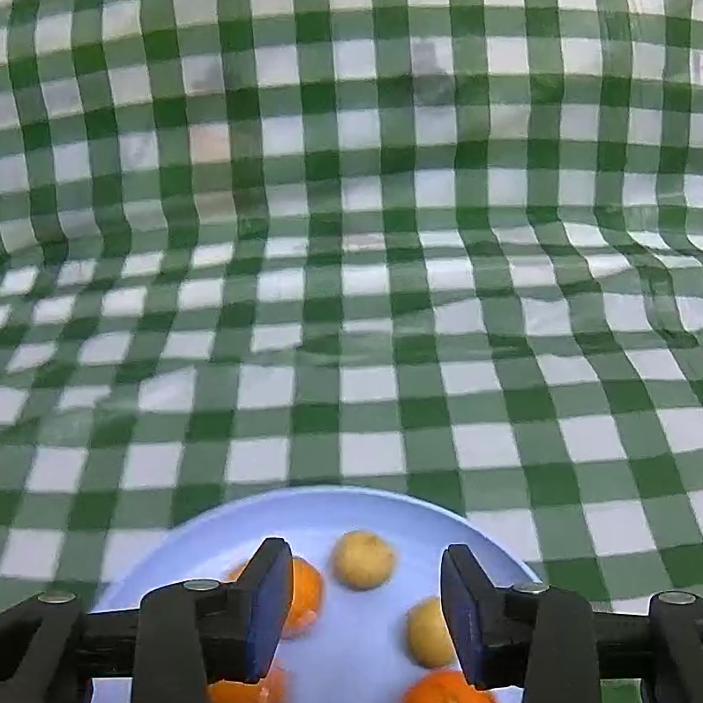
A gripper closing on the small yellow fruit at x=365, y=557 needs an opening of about 2.7 centimetres.
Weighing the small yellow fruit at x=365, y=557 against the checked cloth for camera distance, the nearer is the small yellow fruit.
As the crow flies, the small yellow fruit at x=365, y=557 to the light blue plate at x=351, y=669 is 4.8 centimetres.
